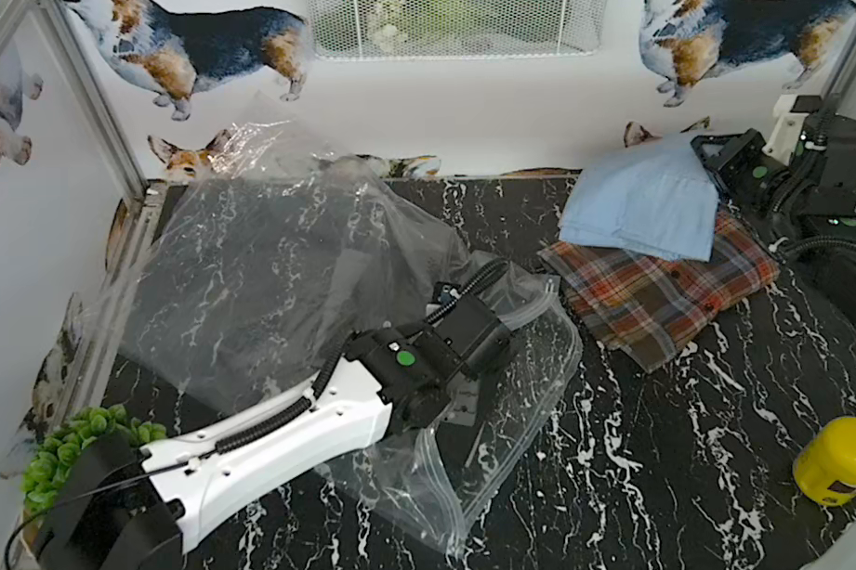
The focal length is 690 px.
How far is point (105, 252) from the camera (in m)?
1.177
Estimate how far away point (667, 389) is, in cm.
97.9
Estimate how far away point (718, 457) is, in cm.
91.6
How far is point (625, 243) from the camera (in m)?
0.939
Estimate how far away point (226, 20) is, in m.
1.028
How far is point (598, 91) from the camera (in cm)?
114.5
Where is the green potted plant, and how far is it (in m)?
(111, 423), 0.759 m
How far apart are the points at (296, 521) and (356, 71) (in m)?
0.668
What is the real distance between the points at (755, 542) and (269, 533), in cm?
59.2
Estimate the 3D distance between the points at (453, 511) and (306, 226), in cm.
56.5
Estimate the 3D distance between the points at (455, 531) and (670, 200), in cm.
48.3
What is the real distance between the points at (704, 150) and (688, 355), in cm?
31.8
